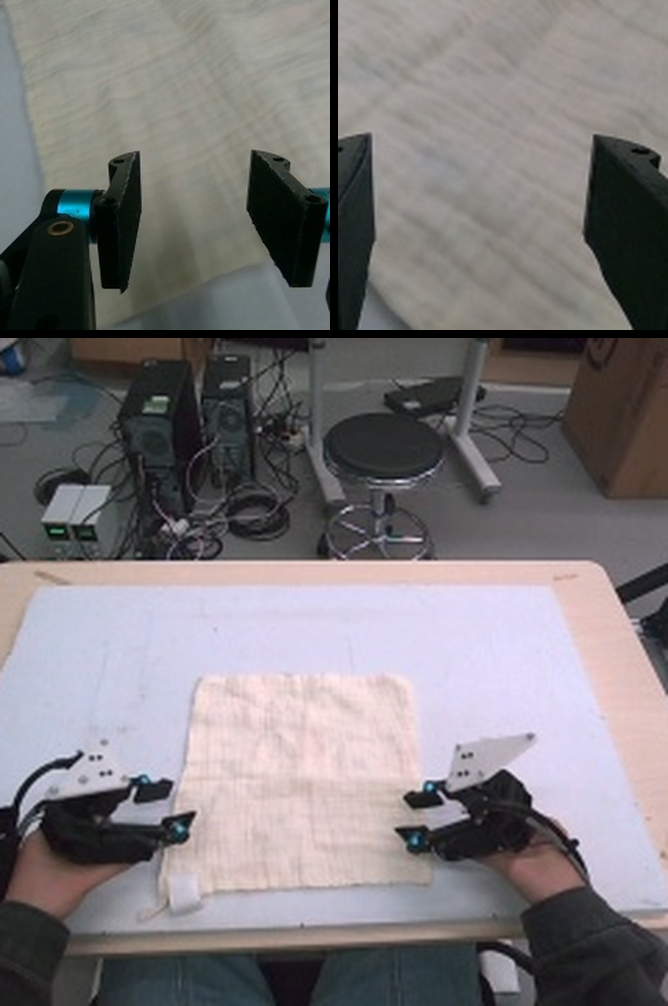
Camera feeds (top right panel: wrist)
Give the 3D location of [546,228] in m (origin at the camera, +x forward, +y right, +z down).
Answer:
(0.161, 0.013, 0.020)

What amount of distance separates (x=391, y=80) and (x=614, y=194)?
0.373ft

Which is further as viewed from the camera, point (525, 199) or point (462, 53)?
point (462, 53)

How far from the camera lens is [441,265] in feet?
0.480

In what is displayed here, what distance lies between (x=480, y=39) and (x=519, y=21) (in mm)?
23

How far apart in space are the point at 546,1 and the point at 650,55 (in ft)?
0.172

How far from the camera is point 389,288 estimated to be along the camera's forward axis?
0.139 metres

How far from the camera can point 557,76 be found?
7.97 inches

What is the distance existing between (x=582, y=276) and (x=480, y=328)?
3.6 centimetres

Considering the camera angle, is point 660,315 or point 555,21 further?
point 555,21

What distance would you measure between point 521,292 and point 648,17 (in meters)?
0.152

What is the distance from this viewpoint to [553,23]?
0.222 meters

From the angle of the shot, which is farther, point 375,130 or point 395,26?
point 395,26

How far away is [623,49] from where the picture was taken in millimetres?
220

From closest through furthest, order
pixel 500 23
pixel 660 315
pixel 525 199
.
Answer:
pixel 660 315 < pixel 525 199 < pixel 500 23

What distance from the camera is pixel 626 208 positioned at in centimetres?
9.3

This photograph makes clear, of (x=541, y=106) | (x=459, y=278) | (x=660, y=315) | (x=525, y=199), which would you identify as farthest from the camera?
(x=541, y=106)

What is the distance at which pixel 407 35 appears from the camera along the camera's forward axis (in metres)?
0.199

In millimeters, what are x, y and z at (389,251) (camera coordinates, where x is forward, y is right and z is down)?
(145, -34, 26)

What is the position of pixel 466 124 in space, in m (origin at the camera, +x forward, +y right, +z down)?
(0.179, -0.014, -0.015)

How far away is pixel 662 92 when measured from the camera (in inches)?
8.23

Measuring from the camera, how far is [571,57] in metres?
0.211

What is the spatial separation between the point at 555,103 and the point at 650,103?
0.130 ft
